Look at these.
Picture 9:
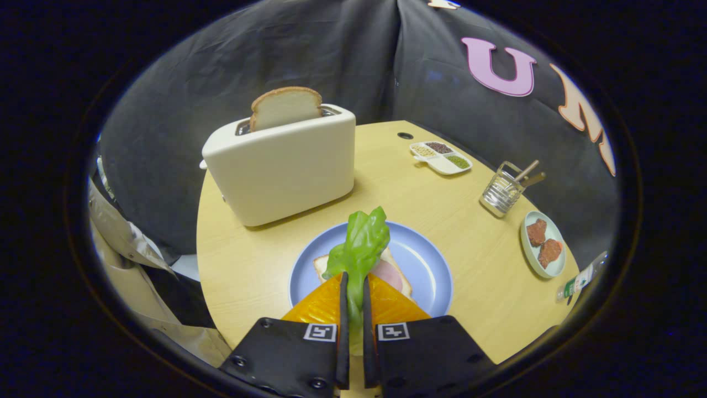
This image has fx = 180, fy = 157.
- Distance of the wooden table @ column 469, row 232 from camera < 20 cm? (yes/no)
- No.
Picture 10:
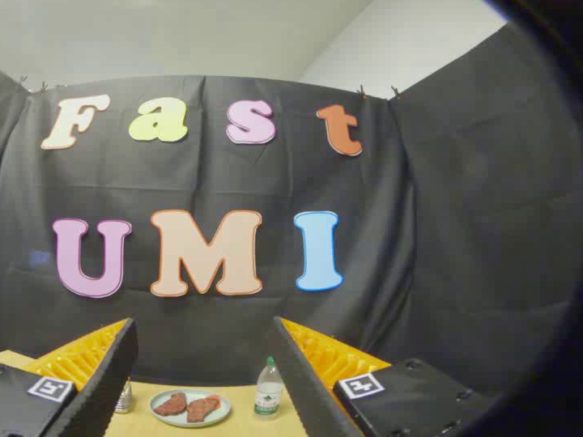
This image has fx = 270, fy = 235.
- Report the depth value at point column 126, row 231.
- Approximately 69.2 cm.
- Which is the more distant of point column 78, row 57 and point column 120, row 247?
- Point column 78, row 57.
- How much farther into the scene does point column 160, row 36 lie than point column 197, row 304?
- Approximately 71.1 cm.
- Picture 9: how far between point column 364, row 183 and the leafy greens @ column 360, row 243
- Approximately 24.8 cm.
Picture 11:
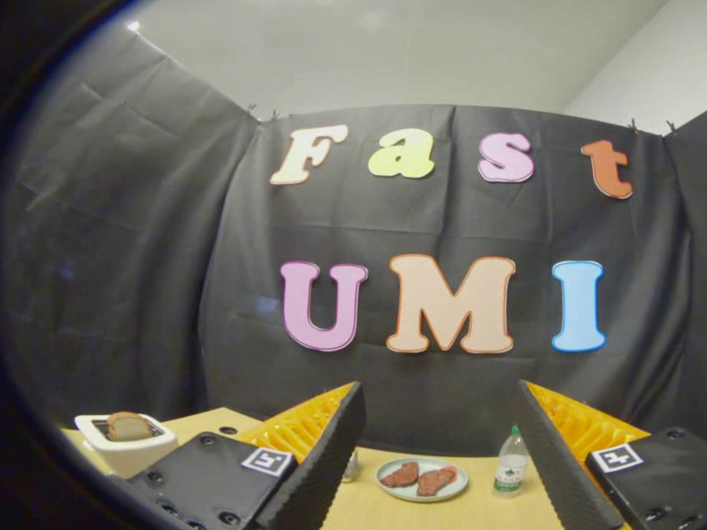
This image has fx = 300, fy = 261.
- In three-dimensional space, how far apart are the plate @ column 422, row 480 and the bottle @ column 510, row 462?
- Approximately 22.0 cm.
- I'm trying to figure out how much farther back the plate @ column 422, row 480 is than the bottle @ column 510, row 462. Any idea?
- Approximately 11.0 cm.
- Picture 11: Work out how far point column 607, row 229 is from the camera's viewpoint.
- Approximately 63.4 cm.
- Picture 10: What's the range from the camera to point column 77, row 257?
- Approximately 62.2 cm.
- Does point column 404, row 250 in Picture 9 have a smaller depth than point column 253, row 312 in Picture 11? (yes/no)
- Yes.
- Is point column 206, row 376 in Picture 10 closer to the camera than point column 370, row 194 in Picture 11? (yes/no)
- Yes.
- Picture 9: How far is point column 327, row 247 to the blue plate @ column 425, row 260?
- Approximately 14.2 cm.
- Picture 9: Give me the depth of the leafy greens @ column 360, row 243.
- Approximately 15.1 cm.
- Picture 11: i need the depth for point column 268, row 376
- Approximately 88.2 cm.
